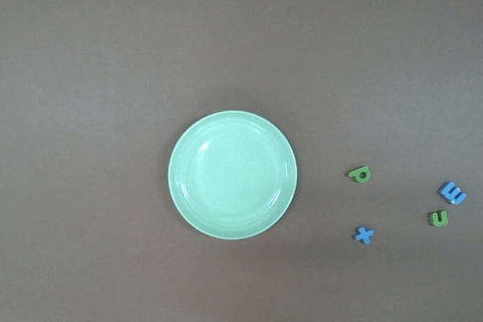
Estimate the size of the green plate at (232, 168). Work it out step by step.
Physical size ≈ 19.9 cm
Opposite edges: (232, 111), (232, 239)
Size in the image = 239 - 111 = 128 px
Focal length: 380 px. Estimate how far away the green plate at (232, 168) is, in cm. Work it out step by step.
Depth = focal length * physical size / size in the image = 380 * 19.9 / 128 = 59.1 cm
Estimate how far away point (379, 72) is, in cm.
58.5
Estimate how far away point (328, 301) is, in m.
0.647
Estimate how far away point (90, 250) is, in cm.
64.2
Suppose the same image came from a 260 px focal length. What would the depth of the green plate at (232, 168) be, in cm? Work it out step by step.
Depth = focal length * physical size / size in the image = 260 * 19.9 / 128 = 40.4 cm
